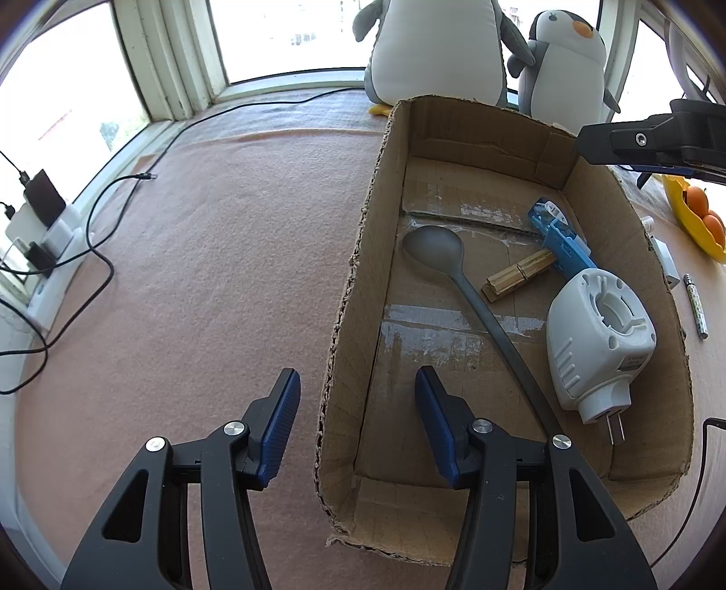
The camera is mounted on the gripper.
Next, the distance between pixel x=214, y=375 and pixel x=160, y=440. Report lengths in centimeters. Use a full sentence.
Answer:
Taking depth into account, pixel x=214, y=375 and pixel x=160, y=440 are 7.8 cm apart.
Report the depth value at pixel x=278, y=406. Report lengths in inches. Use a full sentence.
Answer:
The camera is separated from pixel x=278, y=406 by 3.6 in.
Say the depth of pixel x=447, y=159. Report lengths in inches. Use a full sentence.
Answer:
Looking through the camera, pixel x=447, y=159 is about 8.4 in away.
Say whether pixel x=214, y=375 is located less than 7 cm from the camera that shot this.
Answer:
No.
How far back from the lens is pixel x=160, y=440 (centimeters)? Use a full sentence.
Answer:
From the lens, pixel x=160, y=440 is about 6.3 cm away.
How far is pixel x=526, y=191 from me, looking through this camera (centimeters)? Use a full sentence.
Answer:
Pixel x=526, y=191 lies at roughly 19.8 cm from the camera.
